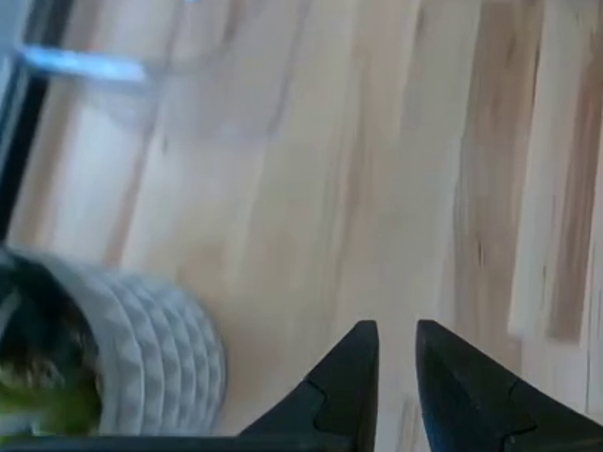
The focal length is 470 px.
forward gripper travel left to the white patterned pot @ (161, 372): 0.091 m
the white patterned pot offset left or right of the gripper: 0.103 m to the left
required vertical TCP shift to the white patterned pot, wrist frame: 0.068 m down
